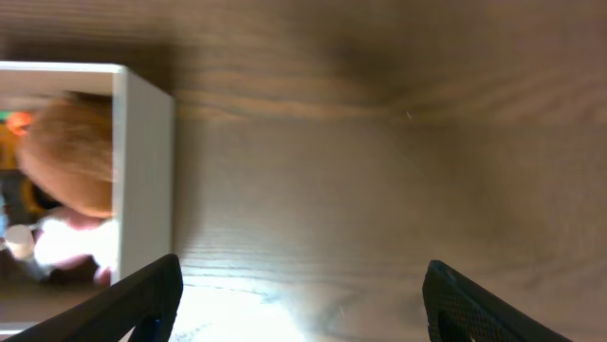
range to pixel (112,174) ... 23.0 cm
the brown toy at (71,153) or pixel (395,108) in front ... the brown toy at (71,153)
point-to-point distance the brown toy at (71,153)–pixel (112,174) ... 3.0 cm
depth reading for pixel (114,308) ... 6.5 cm
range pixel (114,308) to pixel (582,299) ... 43.6 cm
